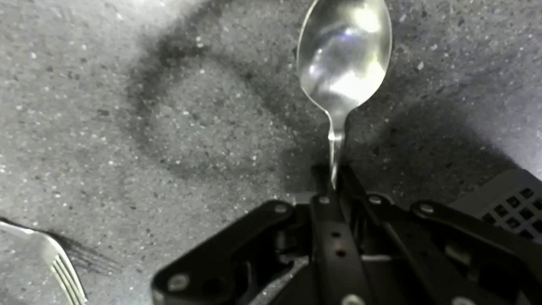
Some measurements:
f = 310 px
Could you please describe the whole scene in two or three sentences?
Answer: A black gripper reaches in from the bottom of the view and holds a shiny silver spoon by its handle over a speckled grey surface. Part of a silver fork lies at the lower left, and a grey object with a grid of dark square holes is partly visible at the right edge. Soft shadows fall across the surface.
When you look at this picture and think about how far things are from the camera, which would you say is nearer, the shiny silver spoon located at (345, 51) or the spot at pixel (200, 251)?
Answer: The spot at pixel (200, 251).
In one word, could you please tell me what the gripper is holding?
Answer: Spoon
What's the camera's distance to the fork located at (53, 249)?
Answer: 0.196 meters.
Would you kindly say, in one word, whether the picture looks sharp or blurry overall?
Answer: Sharp
